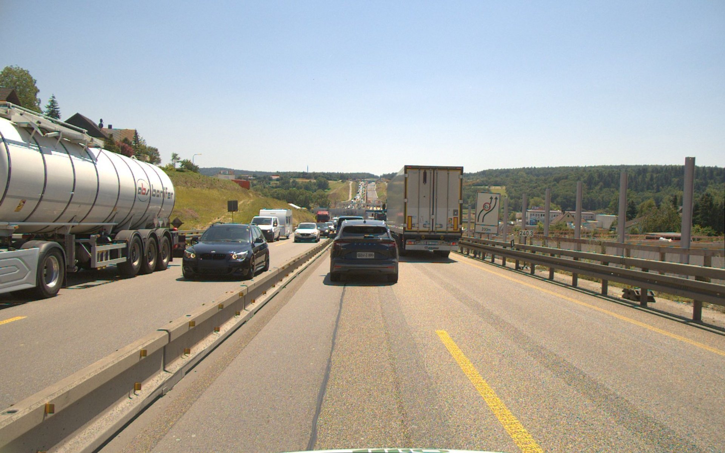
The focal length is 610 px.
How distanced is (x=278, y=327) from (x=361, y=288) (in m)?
5.60

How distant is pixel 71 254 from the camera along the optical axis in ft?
41.7

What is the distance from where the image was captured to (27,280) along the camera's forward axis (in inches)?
427

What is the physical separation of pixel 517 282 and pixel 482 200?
14.1 metres

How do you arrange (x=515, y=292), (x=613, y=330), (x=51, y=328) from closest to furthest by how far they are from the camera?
(x=51, y=328), (x=613, y=330), (x=515, y=292)

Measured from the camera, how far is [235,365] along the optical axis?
6.53 metres

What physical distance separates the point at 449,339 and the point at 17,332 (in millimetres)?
5872

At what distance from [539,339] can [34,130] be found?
10215 millimetres

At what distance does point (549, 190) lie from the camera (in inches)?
1378

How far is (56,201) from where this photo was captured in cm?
1245

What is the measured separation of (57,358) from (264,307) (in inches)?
175

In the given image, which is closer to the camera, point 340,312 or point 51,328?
point 51,328

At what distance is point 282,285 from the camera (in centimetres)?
1374

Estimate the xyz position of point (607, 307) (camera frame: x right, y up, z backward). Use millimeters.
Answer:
(4597, -1559, -11722)

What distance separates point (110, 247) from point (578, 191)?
21694 millimetres

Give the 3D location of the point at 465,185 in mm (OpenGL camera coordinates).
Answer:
(4210, 1554, -26493)

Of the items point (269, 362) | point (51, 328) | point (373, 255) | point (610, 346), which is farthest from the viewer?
point (373, 255)

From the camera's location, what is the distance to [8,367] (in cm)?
634

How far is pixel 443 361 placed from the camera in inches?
267

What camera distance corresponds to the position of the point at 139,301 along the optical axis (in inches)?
456

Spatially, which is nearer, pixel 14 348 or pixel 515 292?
pixel 14 348

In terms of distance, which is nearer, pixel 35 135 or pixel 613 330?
pixel 613 330

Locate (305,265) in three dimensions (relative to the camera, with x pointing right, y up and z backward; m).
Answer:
(-2.10, -1.35, -20.39)
